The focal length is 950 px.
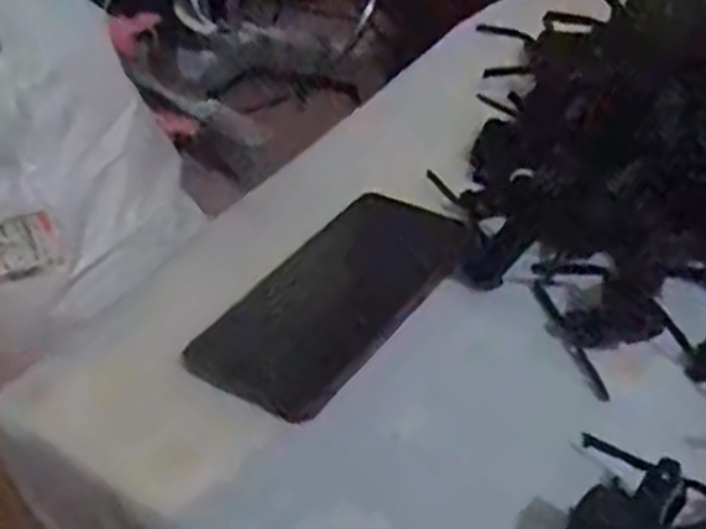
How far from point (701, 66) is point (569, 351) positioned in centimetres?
19.2

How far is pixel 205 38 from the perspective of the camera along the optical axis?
4.975 ft

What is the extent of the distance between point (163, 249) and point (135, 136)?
0.141 m

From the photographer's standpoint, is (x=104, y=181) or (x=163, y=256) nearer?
(x=104, y=181)

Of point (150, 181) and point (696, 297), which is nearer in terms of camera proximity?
point (696, 297)

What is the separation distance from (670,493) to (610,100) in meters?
0.258

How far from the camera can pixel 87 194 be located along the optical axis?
995 mm

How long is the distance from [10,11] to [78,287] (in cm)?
31.5

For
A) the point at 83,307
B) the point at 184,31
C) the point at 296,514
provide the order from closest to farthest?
the point at 296,514 < the point at 83,307 < the point at 184,31

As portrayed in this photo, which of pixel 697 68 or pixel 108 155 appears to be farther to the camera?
pixel 108 155

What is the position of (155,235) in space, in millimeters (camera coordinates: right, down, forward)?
(-235, -35, 1130)

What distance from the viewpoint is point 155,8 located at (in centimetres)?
142.1

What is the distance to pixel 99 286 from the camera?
1081 millimetres

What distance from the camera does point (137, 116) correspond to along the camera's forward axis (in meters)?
1.104

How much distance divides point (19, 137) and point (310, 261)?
0.530m

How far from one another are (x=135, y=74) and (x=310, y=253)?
3.468 feet

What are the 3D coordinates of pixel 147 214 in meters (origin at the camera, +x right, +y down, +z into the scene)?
(-0.240, -0.059, 1.113)

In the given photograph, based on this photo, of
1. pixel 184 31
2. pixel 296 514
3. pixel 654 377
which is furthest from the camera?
pixel 184 31

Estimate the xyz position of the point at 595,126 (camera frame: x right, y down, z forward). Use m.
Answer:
(0.139, -0.079, 0.548)

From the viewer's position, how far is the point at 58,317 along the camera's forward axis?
108.3 centimetres

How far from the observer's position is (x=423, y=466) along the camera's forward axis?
40.5cm

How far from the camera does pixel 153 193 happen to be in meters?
1.129

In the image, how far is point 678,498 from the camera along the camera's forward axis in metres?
0.375
